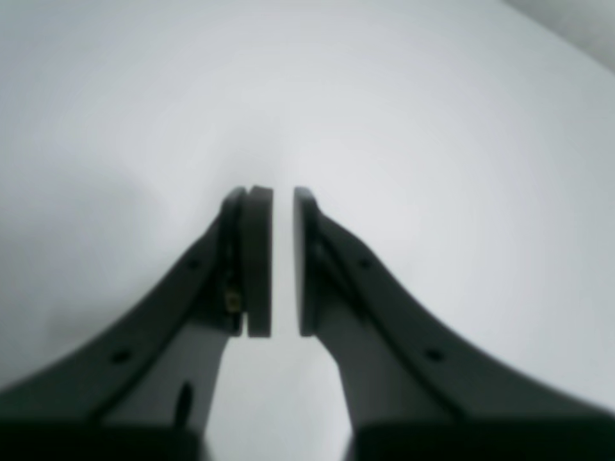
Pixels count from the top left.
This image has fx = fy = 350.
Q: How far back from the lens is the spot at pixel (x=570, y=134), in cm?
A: 40
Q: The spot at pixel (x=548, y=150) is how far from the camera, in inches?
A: 15
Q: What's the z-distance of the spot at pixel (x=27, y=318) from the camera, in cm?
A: 17
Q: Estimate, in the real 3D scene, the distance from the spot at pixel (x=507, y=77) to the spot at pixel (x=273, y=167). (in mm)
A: 315
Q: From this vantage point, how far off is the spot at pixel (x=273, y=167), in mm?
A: 255
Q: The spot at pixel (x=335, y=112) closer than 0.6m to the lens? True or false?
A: True.
